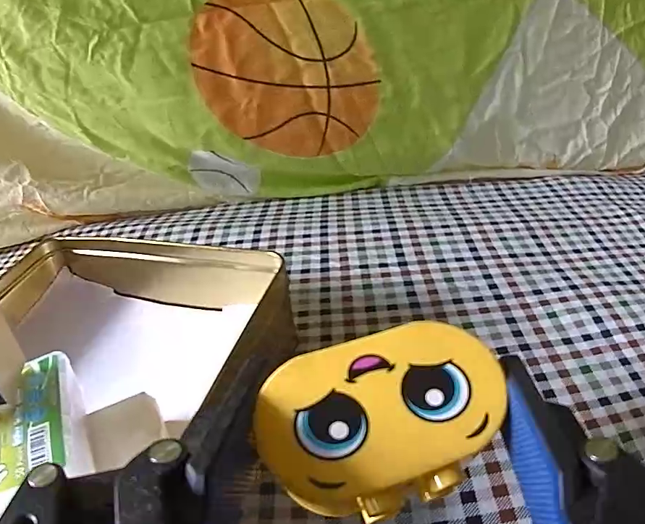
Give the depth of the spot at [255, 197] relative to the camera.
417 mm.
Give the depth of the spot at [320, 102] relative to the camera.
346 mm.
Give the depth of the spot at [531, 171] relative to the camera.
409 mm.
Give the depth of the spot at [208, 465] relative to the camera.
76 mm.
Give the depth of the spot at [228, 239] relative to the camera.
360 mm.
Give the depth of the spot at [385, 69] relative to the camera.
337 mm.
